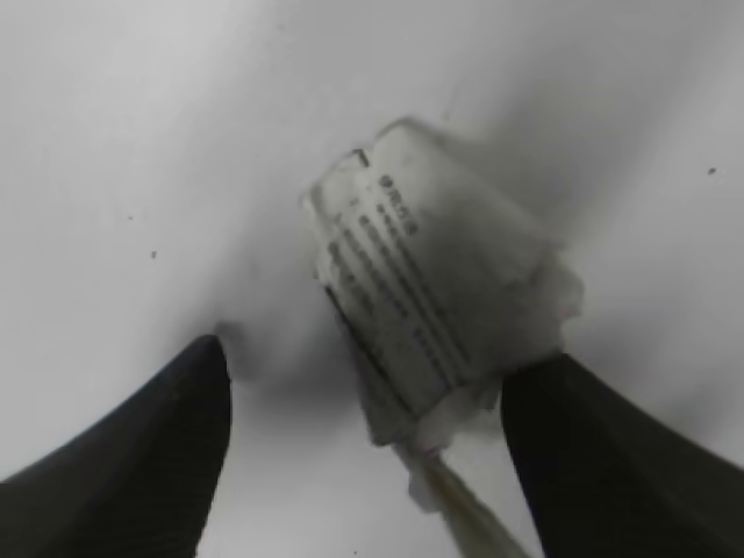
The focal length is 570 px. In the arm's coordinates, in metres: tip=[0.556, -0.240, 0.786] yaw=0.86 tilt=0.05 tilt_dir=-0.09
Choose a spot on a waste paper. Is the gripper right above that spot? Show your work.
Waste paper: at (430, 280)
Spot straight below the gripper: (368, 376)
Offset right in the image ~ 0.009 m
Offset up in the image ~ 0.030 m
Image right, in the arm's axes = (cos(yaw), sin(yaw)) = (cos(0.86), sin(0.86)) = (0.652, 0.758)
Image up, in the arm's axes = (-sin(yaw), cos(yaw)) = (-0.758, 0.652)
Move = offset right * image right + offset up * image up = 0.009 * (0.652, 0.758) + 0.030 * (-0.758, 0.652) = (-0.017, 0.026) m
Target = tip + move = (0.556, -0.240) + (-0.017, 0.026) = (0.539, -0.214) m
Distance to move = sqrt((-0.017)**2 + 0.026**2) = 0.031 m
Lined up (within 0.02 m)? 0.031 >= 0.02, so no
